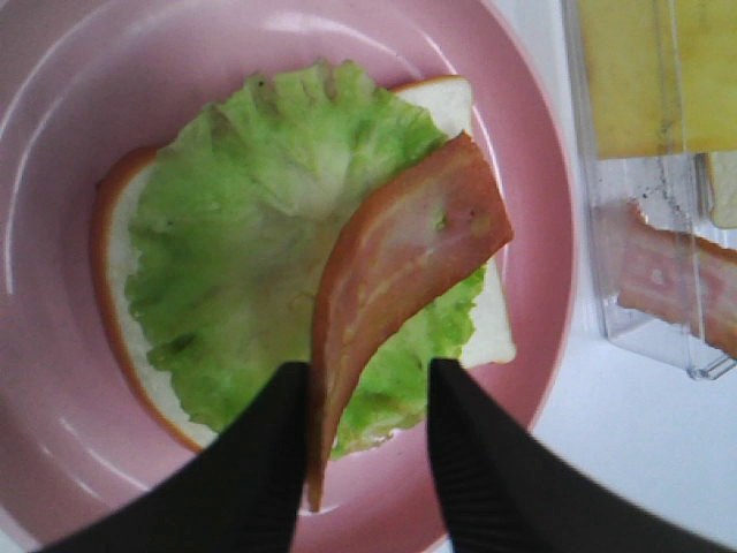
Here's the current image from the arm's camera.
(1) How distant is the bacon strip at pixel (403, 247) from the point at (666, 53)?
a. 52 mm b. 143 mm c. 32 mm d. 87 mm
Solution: b. 143 mm
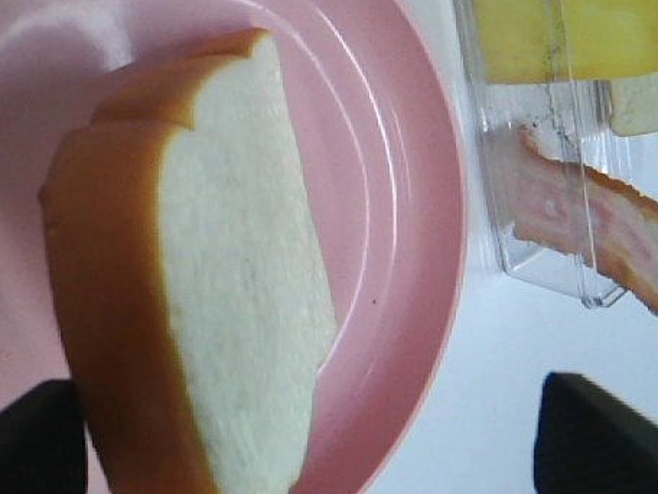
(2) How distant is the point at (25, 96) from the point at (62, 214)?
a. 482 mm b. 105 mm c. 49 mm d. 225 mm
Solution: b. 105 mm
